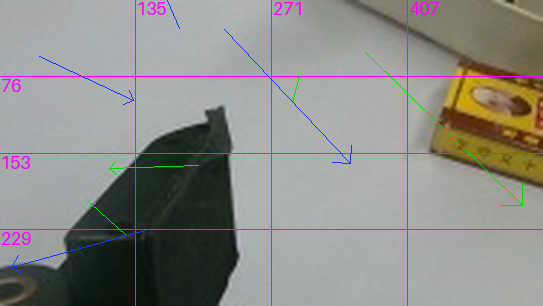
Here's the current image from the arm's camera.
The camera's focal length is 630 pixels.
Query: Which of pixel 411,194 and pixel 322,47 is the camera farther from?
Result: Pixel 322,47
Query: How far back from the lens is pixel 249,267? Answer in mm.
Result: 261mm
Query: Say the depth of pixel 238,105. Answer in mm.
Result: 337mm
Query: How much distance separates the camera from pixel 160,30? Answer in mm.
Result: 383mm
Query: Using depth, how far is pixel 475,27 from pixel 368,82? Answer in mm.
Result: 70mm
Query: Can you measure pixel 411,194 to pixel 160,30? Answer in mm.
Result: 181mm
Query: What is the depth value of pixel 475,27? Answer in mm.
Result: 353mm
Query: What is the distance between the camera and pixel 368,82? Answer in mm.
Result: 357mm
